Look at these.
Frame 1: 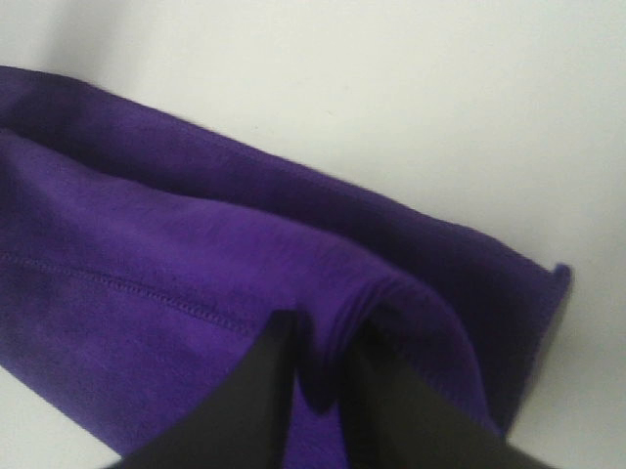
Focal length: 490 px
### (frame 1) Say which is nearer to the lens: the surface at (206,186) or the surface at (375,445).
the surface at (375,445)

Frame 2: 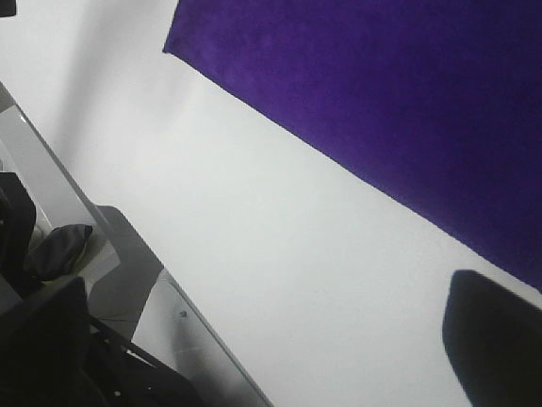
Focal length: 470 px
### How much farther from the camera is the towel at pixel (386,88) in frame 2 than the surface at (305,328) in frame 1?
0.16 metres

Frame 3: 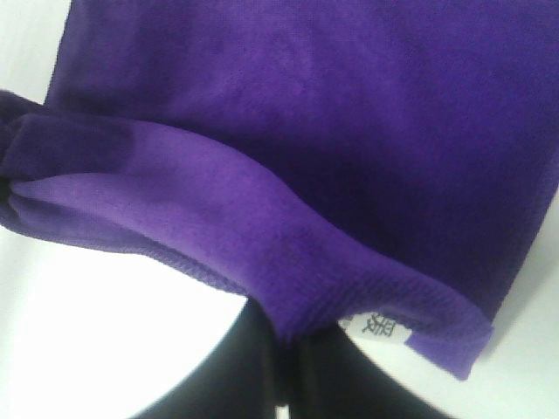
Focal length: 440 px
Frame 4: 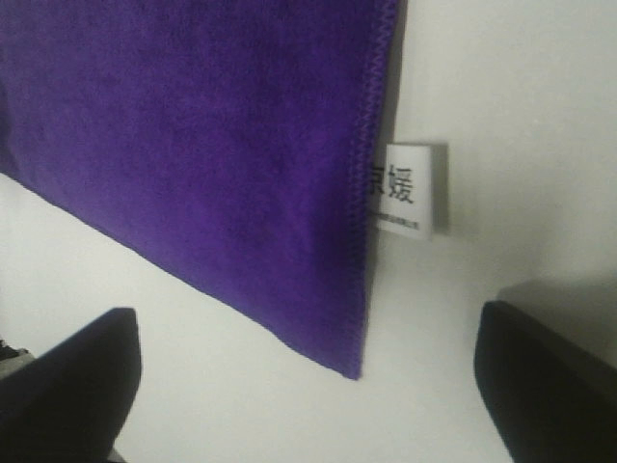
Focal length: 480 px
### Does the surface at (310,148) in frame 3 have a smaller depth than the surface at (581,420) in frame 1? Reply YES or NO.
NO

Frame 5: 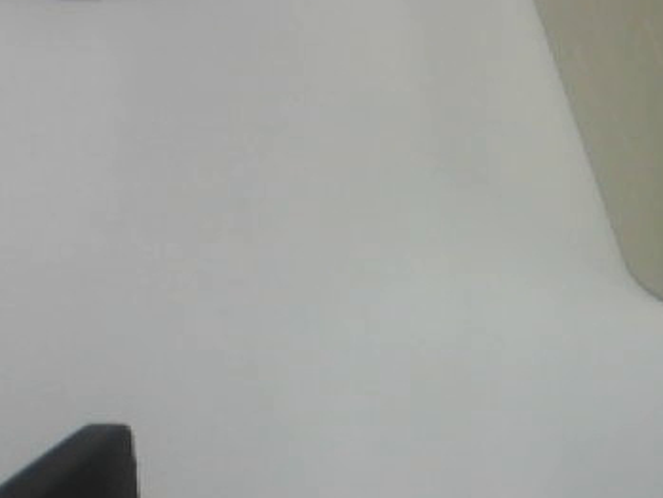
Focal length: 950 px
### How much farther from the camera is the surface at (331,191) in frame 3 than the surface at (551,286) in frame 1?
0.05 metres

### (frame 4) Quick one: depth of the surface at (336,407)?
about 0.17 metres

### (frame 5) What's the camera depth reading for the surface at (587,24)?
about 0.43 metres

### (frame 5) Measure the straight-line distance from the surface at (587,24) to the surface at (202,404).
about 0.24 metres

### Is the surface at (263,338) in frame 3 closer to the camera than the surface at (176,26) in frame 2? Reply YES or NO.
YES

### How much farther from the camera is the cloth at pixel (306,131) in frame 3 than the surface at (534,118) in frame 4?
0.09 metres

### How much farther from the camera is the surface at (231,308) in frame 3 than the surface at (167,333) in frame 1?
0.06 metres

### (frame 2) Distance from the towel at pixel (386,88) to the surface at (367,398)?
about 0.18 metres

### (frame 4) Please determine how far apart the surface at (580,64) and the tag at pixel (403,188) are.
about 0.05 metres

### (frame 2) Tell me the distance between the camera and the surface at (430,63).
about 0.25 metres

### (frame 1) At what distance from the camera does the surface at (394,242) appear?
about 0.15 metres

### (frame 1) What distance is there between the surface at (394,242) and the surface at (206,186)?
about 0.07 metres

